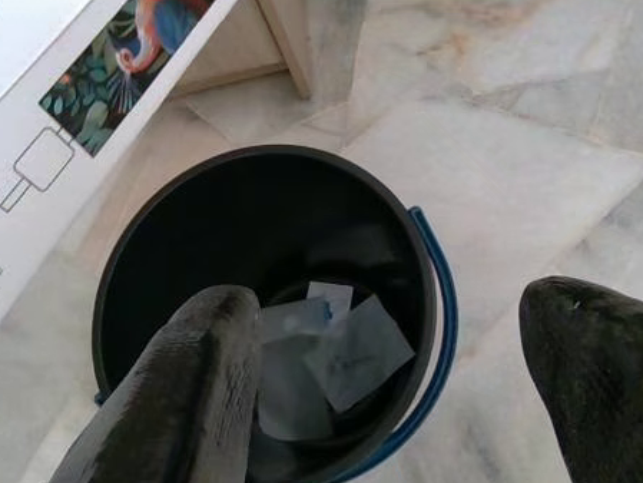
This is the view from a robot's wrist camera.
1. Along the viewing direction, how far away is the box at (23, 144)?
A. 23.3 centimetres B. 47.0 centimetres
A
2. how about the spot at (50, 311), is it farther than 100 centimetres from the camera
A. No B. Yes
A
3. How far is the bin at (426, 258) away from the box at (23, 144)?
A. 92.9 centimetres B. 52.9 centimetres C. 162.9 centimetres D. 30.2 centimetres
D
